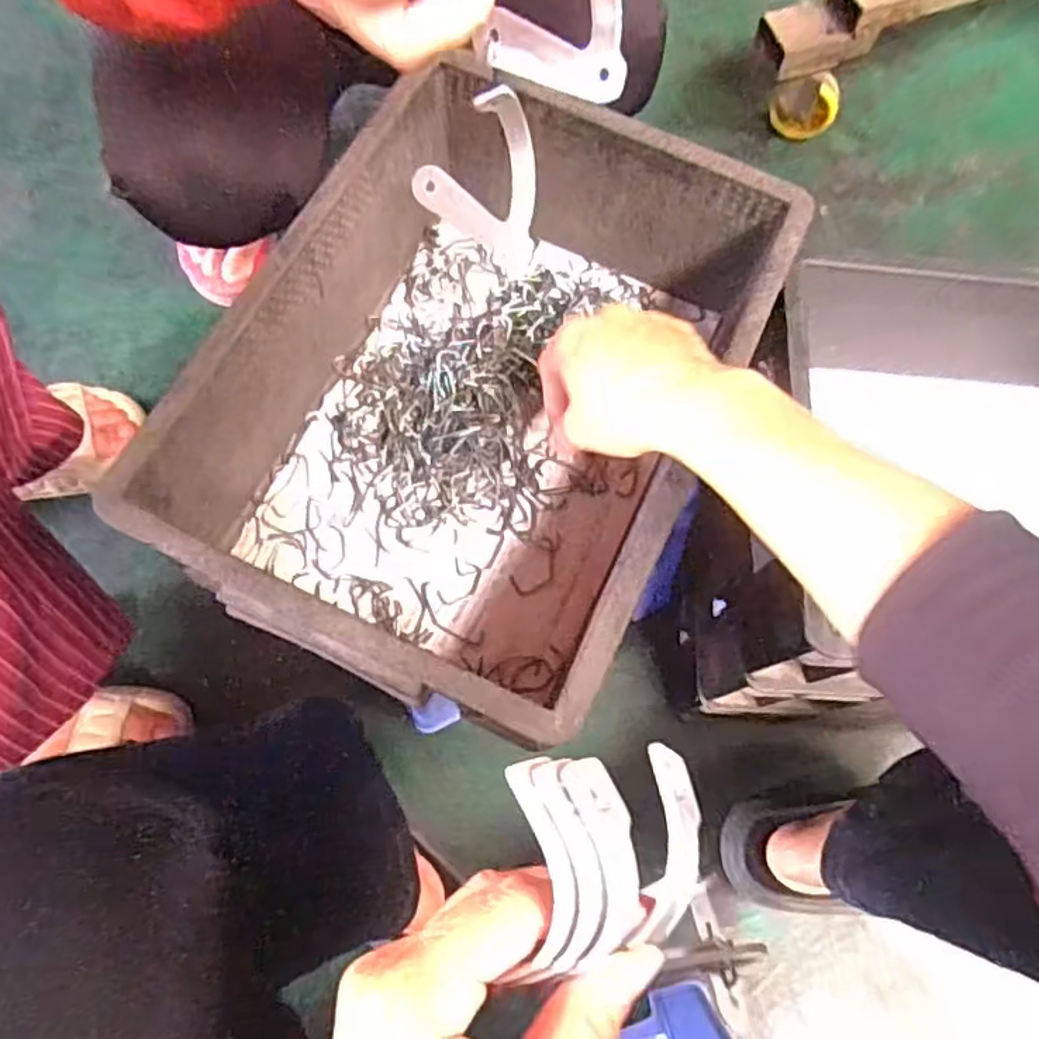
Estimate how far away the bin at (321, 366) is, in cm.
45.2
